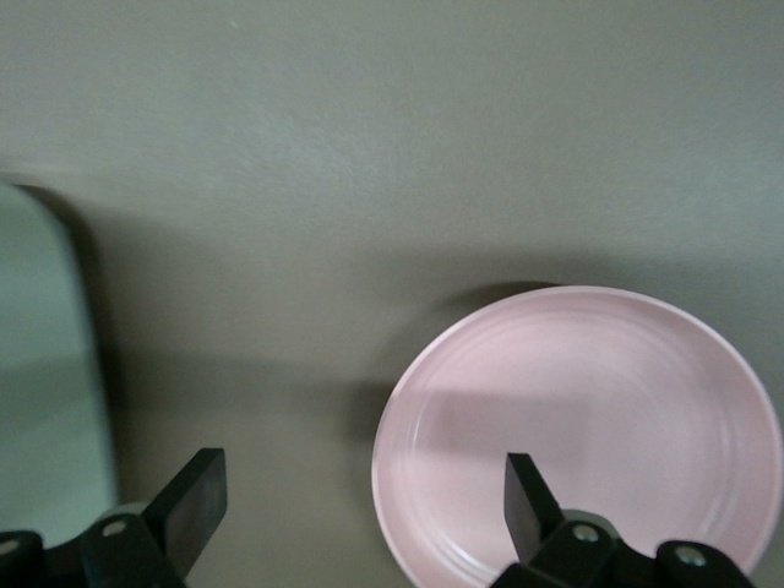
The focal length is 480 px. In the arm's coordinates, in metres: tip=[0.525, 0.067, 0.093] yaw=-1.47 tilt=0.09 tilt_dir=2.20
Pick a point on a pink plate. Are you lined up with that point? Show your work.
Pink plate: at (646, 423)
Spot straight below the gripper: (387, 400)
Offset right in the image: about 0.137 m
Offset up in the image: about -0.019 m
Image right, in the arm's axes = (cos(yaw), sin(yaw)) = (cos(-1.47), sin(-1.47)) = (0.101, -0.995)
Image up, in the arm's axes = (-sin(yaw), cos(yaw)) = (0.995, 0.101)
Move = offset right * image right + offset up * image up = 0.137 * (0.101, -0.995) + (-0.019) * (0.995, 0.101) = (-0.005, -0.138) m
Goal = tip + move = (0.525, 0.067) + (-0.005, -0.138) = (0.520, -0.071) m
Distance to move = sqrt((-0.005)^2 + (-0.138)^2) = 0.138 m
Lined up (within 0.02 m)? 0.138 >= 0.02, so no
